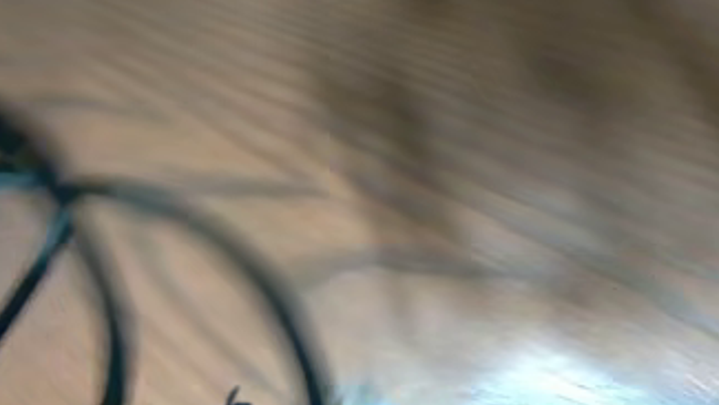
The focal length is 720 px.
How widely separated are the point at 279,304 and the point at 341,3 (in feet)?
0.376

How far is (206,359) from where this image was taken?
11.64 inches

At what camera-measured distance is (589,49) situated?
21.2 centimetres

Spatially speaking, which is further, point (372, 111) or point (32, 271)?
point (32, 271)

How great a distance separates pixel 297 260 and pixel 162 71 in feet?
0.373

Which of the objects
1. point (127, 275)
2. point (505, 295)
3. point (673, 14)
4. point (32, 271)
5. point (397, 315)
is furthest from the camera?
point (32, 271)

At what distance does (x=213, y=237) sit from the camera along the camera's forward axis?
30.0 cm

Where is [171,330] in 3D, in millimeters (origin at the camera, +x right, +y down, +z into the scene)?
(-76, 53, 309)

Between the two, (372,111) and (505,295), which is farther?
(372,111)

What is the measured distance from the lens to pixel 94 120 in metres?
0.354

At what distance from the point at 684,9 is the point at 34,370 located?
0.325 metres

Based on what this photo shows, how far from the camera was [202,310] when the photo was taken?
0.300 m

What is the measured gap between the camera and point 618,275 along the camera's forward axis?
0.200 metres

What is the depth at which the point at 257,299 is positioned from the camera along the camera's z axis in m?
0.283

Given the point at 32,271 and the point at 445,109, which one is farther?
the point at 32,271

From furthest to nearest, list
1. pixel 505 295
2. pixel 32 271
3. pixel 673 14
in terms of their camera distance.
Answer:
pixel 32 271 → pixel 505 295 → pixel 673 14

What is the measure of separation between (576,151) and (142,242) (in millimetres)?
197

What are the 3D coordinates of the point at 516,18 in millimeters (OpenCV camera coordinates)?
(51, -59, 228)

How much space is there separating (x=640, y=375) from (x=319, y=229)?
0.411 feet

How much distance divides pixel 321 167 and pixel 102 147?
12.9cm

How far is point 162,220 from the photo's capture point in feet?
1.045

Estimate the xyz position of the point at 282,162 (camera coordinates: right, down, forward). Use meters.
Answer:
(-0.028, -0.015, 0.282)

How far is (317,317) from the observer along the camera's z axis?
26.5 cm
